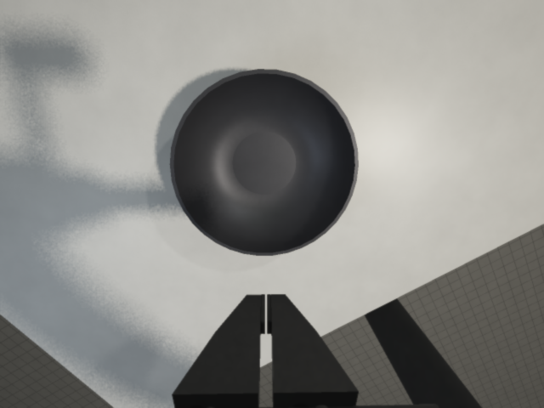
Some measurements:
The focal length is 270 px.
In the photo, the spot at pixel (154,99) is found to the left of the gripper.
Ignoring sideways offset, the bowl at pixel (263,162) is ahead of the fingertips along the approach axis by 14.1 centimeters.
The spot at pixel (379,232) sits 19.6 centimeters from the gripper's fingertips.
